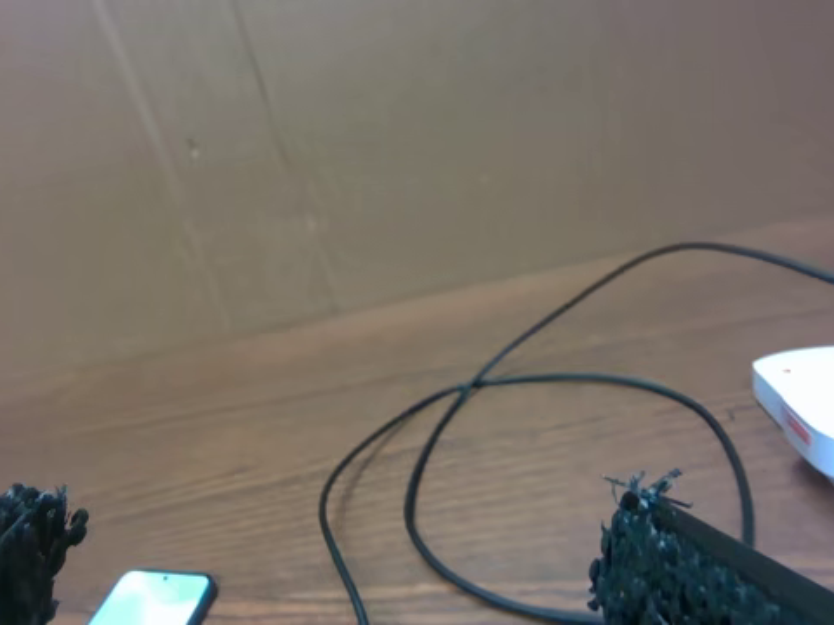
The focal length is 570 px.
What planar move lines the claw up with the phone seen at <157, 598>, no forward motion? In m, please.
0.114 to the left / 0.233 down

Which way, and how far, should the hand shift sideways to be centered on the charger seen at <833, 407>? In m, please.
0.225 to the right

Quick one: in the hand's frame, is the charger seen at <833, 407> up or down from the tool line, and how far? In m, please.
0.076 down

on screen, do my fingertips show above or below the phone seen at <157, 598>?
above

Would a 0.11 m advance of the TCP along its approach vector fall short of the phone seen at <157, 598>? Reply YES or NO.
YES

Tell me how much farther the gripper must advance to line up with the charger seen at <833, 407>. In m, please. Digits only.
0.145

